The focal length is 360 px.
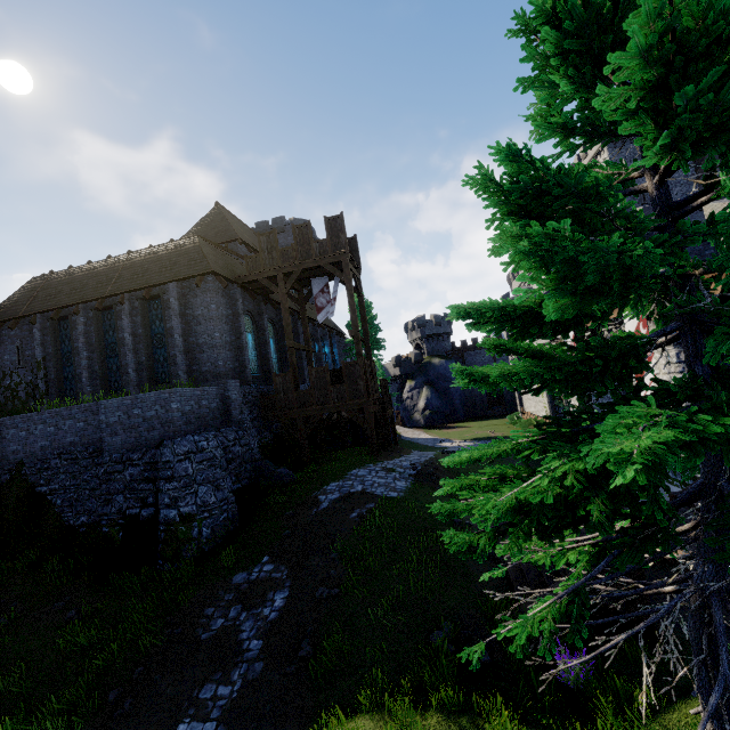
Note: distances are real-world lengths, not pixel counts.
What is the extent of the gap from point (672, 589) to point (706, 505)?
1.16 m

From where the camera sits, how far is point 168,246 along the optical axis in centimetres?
2131

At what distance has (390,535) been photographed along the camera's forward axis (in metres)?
10.5

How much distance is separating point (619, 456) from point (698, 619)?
10.2 ft

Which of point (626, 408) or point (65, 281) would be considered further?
point (65, 281)

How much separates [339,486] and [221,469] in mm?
4602

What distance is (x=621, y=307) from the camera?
399cm

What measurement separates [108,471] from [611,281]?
56.2ft

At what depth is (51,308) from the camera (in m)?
20.5

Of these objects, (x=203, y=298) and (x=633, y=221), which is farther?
(x=203, y=298)

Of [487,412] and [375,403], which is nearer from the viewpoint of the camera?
[375,403]

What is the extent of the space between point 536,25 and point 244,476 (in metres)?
16.5

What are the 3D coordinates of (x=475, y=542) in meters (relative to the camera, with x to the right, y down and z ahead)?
(1.01, 1.62, 3.33)

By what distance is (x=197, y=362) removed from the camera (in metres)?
19.2

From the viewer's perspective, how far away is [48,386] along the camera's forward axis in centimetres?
2080

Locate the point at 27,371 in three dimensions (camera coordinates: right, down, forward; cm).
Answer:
(-1975, 37, 2139)

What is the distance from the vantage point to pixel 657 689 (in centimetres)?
577

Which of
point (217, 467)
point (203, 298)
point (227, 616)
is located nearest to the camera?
point (227, 616)

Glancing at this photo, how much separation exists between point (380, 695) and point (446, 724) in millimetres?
1198

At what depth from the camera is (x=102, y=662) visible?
8977 millimetres

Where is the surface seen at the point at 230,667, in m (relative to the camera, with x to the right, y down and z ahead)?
(-2.98, 6.73, 8.11)

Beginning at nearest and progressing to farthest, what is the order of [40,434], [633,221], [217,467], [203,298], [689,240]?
[689,240] < [633,221] < [217,467] < [40,434] < [203,298]

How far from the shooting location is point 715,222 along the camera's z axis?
373 cm
